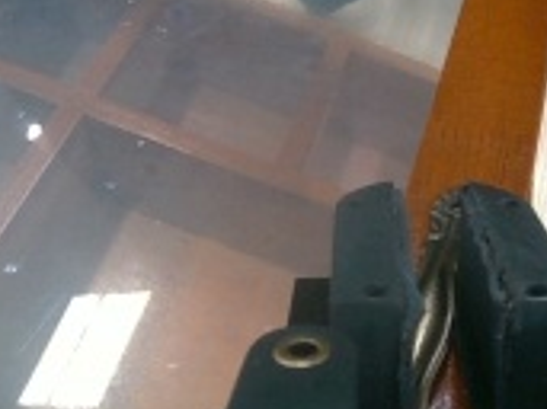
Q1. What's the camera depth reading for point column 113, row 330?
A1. 153 millimetres.

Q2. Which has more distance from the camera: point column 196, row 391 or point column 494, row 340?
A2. Point column 196, row 391.

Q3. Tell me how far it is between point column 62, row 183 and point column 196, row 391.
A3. 75 millimetres.

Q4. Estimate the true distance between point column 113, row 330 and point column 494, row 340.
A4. 97 millimetres.

